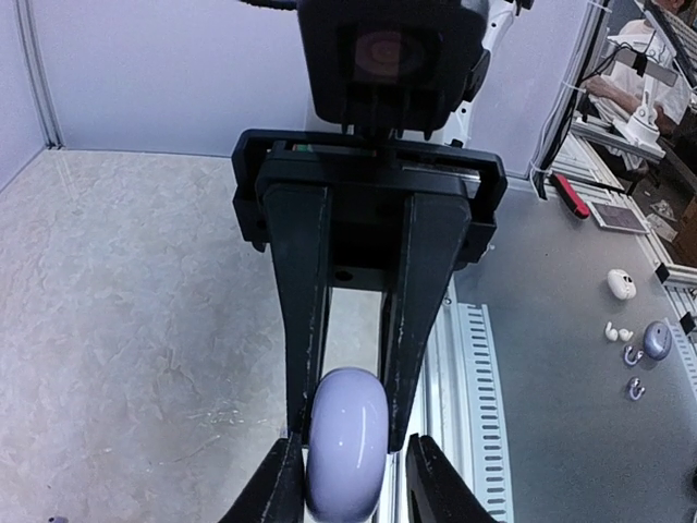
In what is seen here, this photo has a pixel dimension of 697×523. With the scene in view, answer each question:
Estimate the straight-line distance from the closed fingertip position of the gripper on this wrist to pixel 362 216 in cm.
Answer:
7.4

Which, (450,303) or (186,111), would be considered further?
(186,111)

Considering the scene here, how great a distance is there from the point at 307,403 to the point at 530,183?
2.277ft

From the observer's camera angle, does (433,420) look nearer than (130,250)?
Yes

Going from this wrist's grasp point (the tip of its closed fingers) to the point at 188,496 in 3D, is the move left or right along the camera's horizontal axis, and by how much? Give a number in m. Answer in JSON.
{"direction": "left", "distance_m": 0.139}

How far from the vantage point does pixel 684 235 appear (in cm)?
200.0

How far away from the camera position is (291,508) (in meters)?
0.080

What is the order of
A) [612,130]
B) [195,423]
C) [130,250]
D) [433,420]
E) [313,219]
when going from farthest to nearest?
[612,130] > [130,250] > [433,420] > [195,423] > [313,219]

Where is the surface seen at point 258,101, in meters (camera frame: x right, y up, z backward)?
(-0.160, 0.282, -0.627)

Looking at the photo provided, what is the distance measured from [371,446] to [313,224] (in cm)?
6.3

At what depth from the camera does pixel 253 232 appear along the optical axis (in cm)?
15.3

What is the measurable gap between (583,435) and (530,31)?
57.7cm

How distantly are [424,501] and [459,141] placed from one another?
380 mm

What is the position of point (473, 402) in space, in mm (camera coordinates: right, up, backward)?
(125, -142, -359)

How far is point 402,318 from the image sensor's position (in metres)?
0.106

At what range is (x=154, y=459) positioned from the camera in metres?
0.283

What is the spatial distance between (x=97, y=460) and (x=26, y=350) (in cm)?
17.0

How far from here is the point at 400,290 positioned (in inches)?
4.25

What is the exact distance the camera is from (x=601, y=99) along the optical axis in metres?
1.045

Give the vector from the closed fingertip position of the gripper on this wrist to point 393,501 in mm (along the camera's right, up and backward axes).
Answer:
(37, -156, -192)

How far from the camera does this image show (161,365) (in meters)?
0.349

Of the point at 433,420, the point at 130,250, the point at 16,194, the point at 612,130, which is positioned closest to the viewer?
the point at 433,420

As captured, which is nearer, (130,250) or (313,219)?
(313,219)

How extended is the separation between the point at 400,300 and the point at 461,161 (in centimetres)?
5.9

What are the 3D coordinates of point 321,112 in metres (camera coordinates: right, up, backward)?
(-0.007, 0.038, -0.093)

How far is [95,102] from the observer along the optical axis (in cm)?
61.7

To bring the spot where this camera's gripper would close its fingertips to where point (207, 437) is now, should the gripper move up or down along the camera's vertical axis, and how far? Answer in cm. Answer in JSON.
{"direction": "down", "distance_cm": 10.8}
